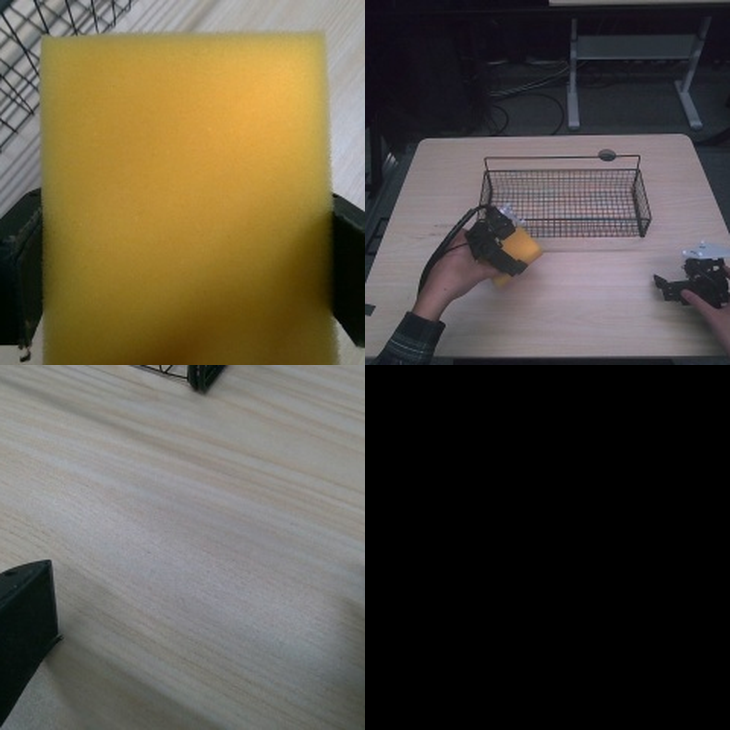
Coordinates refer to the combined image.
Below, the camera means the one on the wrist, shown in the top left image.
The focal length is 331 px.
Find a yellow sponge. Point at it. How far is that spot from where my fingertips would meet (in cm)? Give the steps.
Where the fingertips would meet: pixel (177, 204), depth ≈ 11.4 cm
Yellow sponge: pixel (184, 198), depth ≈ 7.6 cm
Forward = object depth - fingertip depth = 7.6 - 11.4 = -3.8 cm
Right of the fingertips ≈ -0.1 cm
Down from the fingertips ≈ -0.4 cm
Distance = sqrt(forward^2 + right^2 + down^2) = sqrt((-3.8)^2 + (-0.1)^2 + (-0.4)^2) = 3.8 cm
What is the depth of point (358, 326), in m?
0.07
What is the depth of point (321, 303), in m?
0.08
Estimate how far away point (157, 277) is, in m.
0.08
